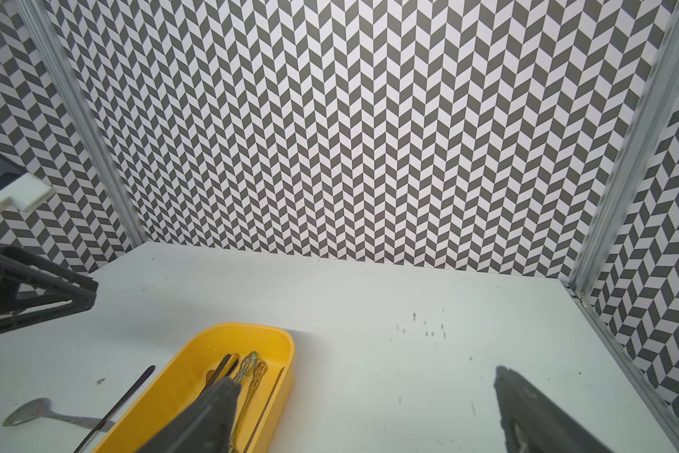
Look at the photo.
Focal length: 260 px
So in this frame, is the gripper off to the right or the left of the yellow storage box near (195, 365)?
right
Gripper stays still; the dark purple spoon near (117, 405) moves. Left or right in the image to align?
right
